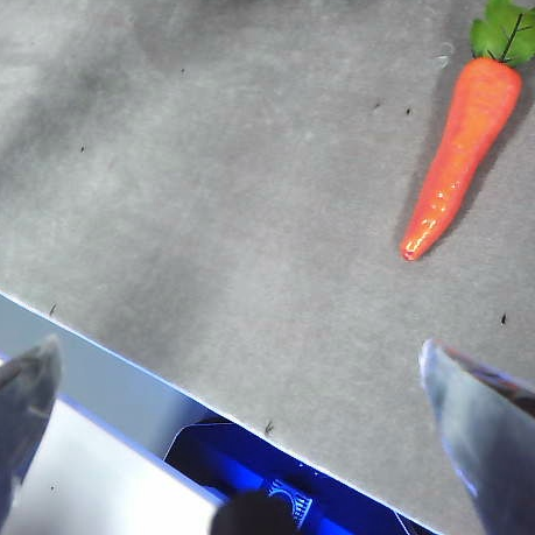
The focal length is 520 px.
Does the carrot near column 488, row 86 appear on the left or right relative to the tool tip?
right

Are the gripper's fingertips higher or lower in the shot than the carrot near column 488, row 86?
lower

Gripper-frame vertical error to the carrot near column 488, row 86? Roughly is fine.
up by 50 mm

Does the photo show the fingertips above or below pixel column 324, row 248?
below

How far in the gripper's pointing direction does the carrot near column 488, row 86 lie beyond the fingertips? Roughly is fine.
233 mm

